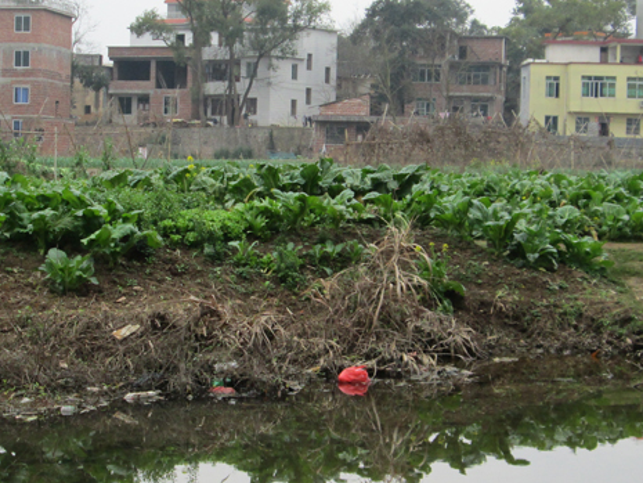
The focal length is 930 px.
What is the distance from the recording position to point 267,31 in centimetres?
5723

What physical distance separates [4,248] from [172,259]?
1543 millimetres

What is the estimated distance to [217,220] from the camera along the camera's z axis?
920 cm

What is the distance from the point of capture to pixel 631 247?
10.6 meters

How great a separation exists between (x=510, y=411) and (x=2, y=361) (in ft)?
12.6

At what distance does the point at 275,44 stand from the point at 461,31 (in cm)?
1387

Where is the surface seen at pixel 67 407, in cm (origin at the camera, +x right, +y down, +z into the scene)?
(-182, 119, 664)

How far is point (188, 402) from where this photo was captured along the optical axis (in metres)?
7.12

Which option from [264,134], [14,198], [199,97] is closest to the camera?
[14,198]

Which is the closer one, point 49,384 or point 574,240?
point 49,384

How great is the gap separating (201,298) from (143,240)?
2.99ft

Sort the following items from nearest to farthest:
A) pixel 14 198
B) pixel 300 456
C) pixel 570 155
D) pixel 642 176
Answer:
pixel 300 456 < pixel 14 198 < pixel 642 176 < pixel 570 155

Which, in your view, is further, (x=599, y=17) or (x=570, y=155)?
(x=599, y=17)

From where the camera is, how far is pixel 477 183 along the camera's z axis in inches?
455

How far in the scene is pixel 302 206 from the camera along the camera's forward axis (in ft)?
31.0

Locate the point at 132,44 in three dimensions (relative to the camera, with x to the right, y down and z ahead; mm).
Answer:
(-13727, -14225, 66927)

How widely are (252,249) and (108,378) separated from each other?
245cm

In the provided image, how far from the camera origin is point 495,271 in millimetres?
9547

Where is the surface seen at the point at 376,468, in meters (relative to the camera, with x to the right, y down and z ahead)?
(0.34, 1.41, 5.82)

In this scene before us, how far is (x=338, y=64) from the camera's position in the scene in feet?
221

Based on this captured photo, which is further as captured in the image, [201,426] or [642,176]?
[642,176]

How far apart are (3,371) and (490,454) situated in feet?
11.7

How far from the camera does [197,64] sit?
58788 millimetres
